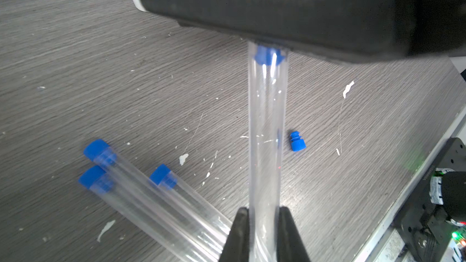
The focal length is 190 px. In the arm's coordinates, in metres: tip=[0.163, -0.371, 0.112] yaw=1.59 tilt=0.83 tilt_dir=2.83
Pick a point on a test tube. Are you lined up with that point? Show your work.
Test tube: at (173, 238)
Going straight down, the gripper lands at: (225, 199)
Gap right in the image ≈ -0.045 m
Gap up in the image ≈ -0.027 m
Image right, in the arm's axes = (cos(yaw), sin(yaw)) = (cos(1.59), sin(1.59)) = (-0.019, 1.000)
Image up, in the arm's axes = (-sin(yaw), cos(yaw)) = (-1.000, -0.019)
Move = gap right * image right + gap up * image up = -0.045 * (-0.019, 1.000) + (-0.027) * (-1.000, -0.019) = (0.028, -0.044) m
Goal = tip + move = (0.163, -0.371) + (0.028, -0.044) = (0.191, -0.415) m
Distance to move = sqrt(0.028^2 + (-0.044)^2) = 0.052 m
Lined up (within 0.02 m)? 0.052 >= 0.02, so no
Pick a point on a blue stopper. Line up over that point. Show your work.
Blue stopper: at (296, 141)
Going straight down, the gripper lands at: (225, 199)
Gap right in the image ≈ 0.078 m
Gap up in the image ≈ 0.058 m
Image right, in the arm's axes = (cos(yaw), sin(yaw)) = (cos(1.59), sin(1.59)) = (-0.019, 1.000)
Image up, in the arm's axes = (-sin(yaw), cos(yaw)) = (-1.000, -0.019)
Move = gap right * image right + gap up * image up = 0.078 * (-0.019, 1.000) + 0.058 * (-1.000, -0.019) = (-0.059, 0.077) m
Goal = tip + move = (0.163, -0.371) + (-0.059, 0.077) = (0.104, -0.294) m
Distance to move = sqrt((-0.059)^2 + 0.077^2) = 0.097 m
Already lined up (within 0.02 m)? 0.097 >= 0.02, so no
